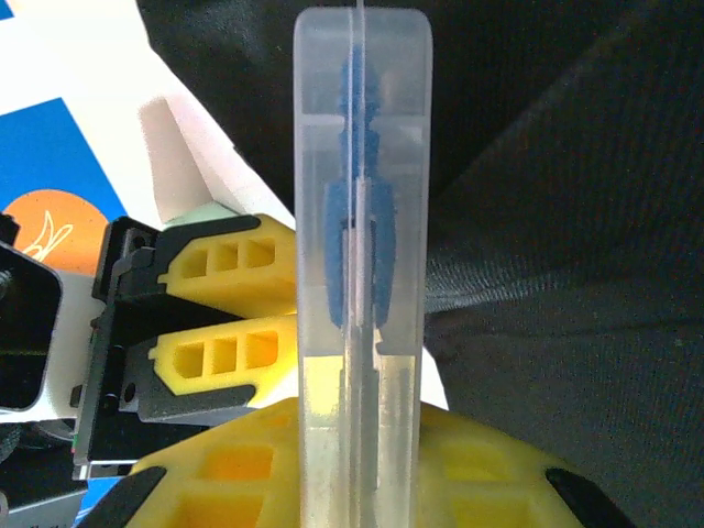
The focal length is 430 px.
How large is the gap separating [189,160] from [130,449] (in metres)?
0.668

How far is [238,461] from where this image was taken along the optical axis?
0.072 meters

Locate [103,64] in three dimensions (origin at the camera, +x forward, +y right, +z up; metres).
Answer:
(0.646, -0.371, 0.302)

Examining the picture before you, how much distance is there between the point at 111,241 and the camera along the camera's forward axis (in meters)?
0.172

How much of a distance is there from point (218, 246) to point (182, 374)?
0.043 metres

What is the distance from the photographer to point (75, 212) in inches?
25.94

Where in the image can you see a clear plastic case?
(360, 165)

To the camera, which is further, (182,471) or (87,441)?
(87,441)

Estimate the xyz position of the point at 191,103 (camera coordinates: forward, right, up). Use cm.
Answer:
(53.4, -19.6, 19.9)

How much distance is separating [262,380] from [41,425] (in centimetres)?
13.2

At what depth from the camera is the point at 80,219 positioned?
664mm

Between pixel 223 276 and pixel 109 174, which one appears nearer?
pixel 223 276

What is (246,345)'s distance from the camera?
0.129m

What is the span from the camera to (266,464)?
71mm

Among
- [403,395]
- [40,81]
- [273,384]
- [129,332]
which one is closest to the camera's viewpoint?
[403,395]

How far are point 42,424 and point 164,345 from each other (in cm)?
10.0

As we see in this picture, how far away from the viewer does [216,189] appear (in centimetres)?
65.9

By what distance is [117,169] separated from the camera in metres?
0.678
